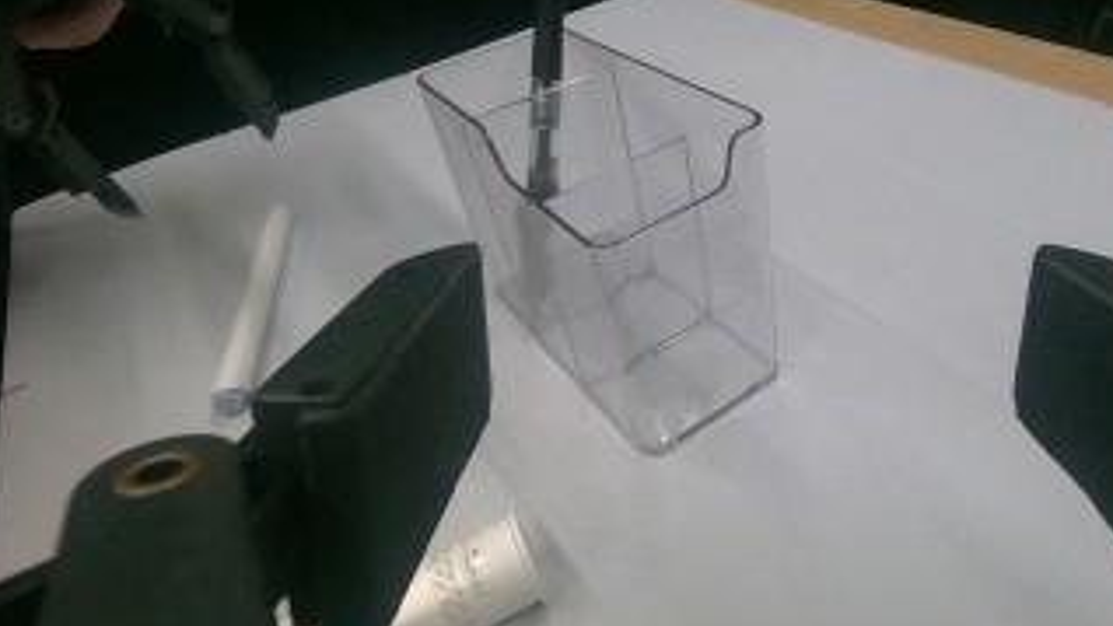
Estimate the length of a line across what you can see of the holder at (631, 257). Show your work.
True span ≈ 15.9 cm
Edges: (564, 29), (703, 425)
Span in pixels = √((703 - 564)² + (425 - 29)²) = 420 px
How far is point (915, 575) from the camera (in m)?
0.21
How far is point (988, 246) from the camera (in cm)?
31.8
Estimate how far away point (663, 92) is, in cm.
25.5
